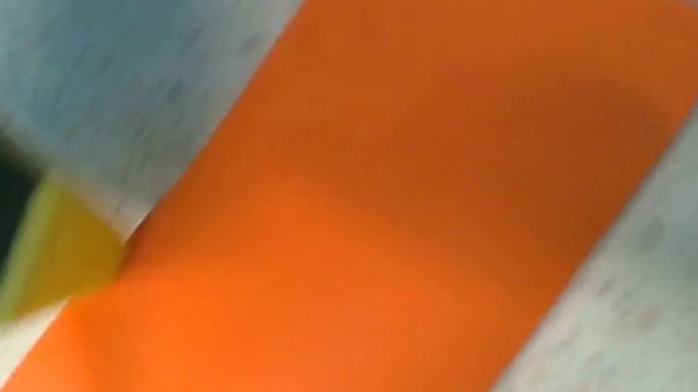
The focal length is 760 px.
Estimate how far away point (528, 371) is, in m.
0.17
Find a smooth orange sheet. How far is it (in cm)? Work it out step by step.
Position in the image: (478, 84)
Endpoints: (205, 147), (505, 365)
Size in pixels = sqrt((505 - 205)**2 + (365 - 147)**2) = 371 px
Actual size ~ 9.8 cm
Depth = focal length * actual size / size in pixels = 760 * 9.8 / 371 = 20.1 cm
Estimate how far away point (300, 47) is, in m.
0.21
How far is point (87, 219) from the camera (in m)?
0.17
